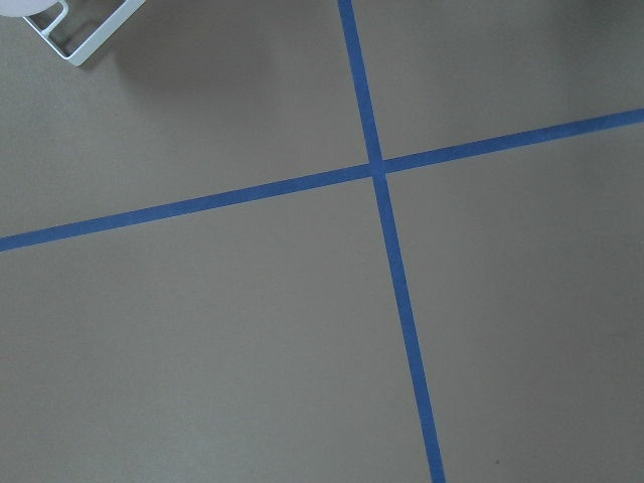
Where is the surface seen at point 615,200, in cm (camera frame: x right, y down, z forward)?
(21.0, -3.1, 33.4)

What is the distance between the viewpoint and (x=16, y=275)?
35.1cm

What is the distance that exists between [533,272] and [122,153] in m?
0.31

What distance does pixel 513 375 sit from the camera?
0.34 metres

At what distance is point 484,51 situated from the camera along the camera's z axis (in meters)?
0.34

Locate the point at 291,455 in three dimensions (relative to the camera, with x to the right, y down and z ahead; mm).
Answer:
(-23, 156, 347)

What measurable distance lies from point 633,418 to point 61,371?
423mm

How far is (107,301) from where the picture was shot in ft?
1.15

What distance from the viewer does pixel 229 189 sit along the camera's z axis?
344 mm

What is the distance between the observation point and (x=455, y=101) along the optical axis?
0.34 metres

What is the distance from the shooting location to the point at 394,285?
0.34 meters

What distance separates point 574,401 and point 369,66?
284mm

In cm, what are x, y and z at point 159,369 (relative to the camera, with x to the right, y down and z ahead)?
(-12.2, 9.4, 34.9)

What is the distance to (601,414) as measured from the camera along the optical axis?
0.34 meters

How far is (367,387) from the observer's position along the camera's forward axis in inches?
13.53

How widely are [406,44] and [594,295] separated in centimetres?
22.6

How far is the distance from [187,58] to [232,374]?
235 mm

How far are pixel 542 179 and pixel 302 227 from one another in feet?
0.58
